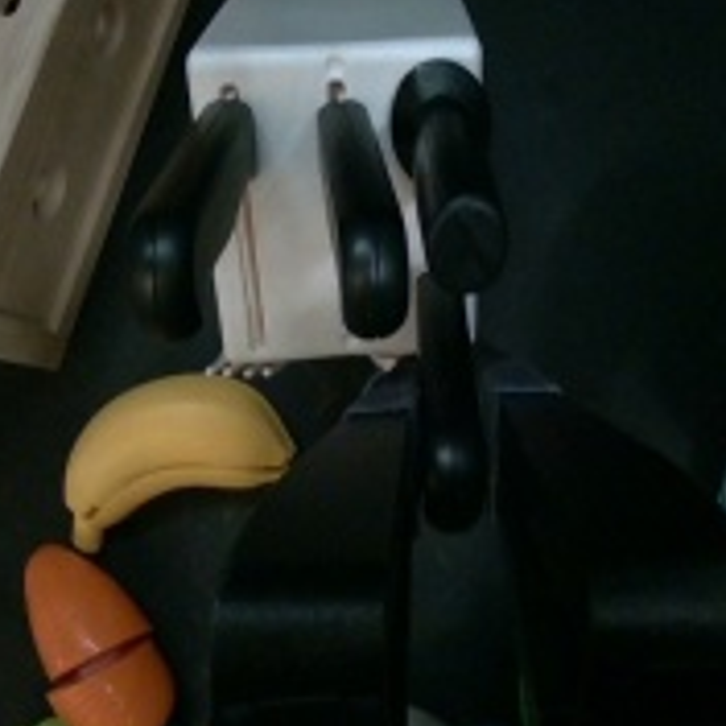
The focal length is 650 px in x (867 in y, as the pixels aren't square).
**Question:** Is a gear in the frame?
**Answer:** No

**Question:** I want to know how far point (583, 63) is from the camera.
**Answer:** About 26.9 cm

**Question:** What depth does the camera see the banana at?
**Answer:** About 24.8 cm

